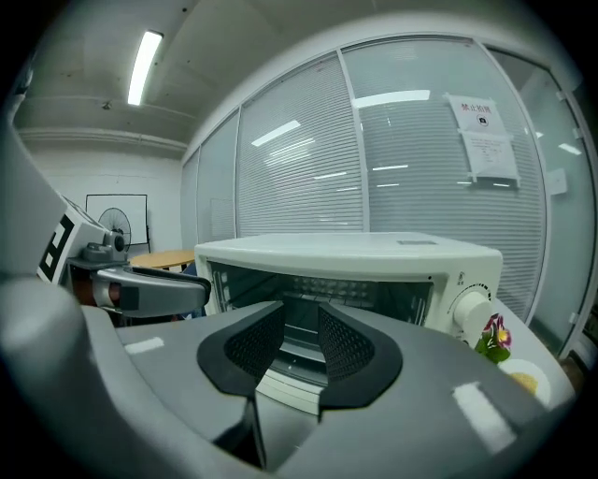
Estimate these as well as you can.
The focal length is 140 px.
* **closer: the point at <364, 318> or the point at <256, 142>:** The point at <364, 318>
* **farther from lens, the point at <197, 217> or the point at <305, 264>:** The point at <197, 217>
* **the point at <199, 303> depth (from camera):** 4.1 inches
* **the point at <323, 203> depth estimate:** 29.5 inches
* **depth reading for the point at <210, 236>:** 60.5 inches
